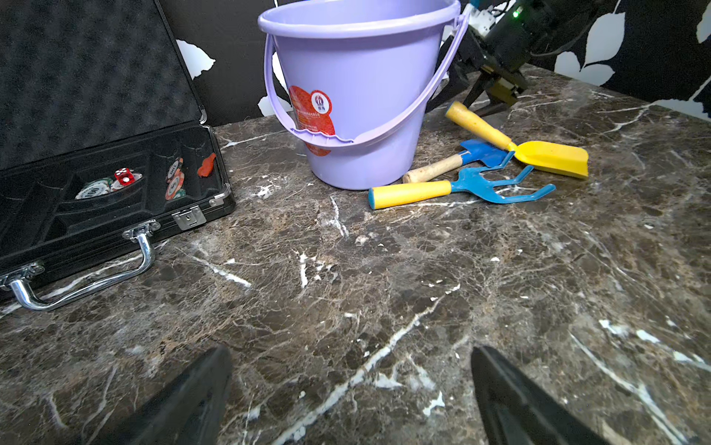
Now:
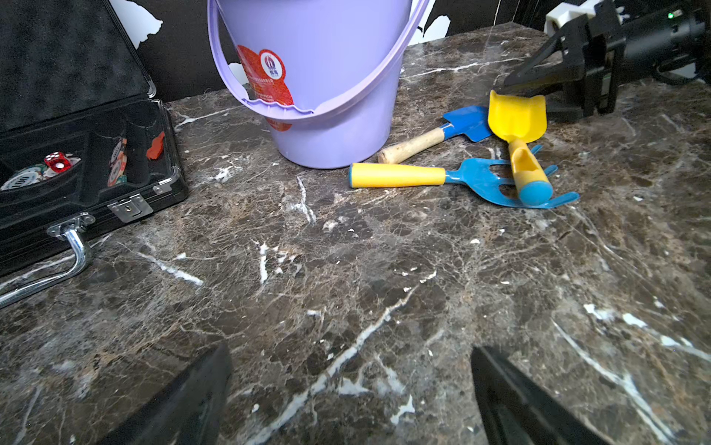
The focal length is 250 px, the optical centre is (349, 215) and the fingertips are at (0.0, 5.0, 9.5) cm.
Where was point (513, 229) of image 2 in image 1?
[530, 250]
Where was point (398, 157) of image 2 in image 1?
[421, 179]
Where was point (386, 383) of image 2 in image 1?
[417, 379]
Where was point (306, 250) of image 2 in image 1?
[341, 261]
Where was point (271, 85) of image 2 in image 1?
[317, 118]
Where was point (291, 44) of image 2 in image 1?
[339, 86]
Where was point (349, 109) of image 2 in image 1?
[383, 139]
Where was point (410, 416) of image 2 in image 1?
[441, 409]
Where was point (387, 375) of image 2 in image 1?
[418, 373]
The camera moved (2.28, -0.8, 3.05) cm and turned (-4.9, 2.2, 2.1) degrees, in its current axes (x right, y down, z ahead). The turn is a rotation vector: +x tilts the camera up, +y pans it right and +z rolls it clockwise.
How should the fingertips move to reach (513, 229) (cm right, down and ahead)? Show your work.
In image 1: (530, 250)
Lens distortion: small
Corrected for the turn = (530, 250) rotated by (4.9, -2.2, -2.1) degrees = (515, 222)
Disparity in y = 222 - 229 = -7 px, too small to triangulate
Depth by eye ≈ 23.4 cm
Right of the camera = (x - centre x) × depth / focal length = (513 - 349) × 23.4 / 250 = 15.4 cm
Down from the camera = (y - centre y) × depth / focal length = (229 - 215) × 23.4 / 250 = 1.3 cm
Offset = (right, down, depth) - fingertips = (15.4, 1.3, 23.4) - (0.0, 5.0, 9.5) = (15.4, -3.7, 13.9) cm
Is that point where the fingertips would close? no
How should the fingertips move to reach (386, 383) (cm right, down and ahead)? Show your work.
In image 1: (417, 379)
Lens distortion: small
Corrected for the turn = (417, 379) rotated by (4.9, -2.2, -2.1) degrees = (409, 346)
Disparity in y = 346 - 383 = -37 px
Pixels from centre = 346 - 215 = 131 px
Depth = (focal length × move down - pixels from centre × move ahead) / disparity = (250 × (-0.8) - 131 × 3.05) / (-37) = (-200 - 399.55) / (-37) = -599.55 / (-37) = 16.2 cm
Right of the camera ≈ 2.4 cm
Down from the camera ≈ 10.2 cm
Offset = (right, down, depth) - fingertips = (2.4, 10.2, 16.2) - (0.0, 5.0, 9.5) = (2.4, 5.2, 6.7) cm
Is that point where the fingertips would close? no
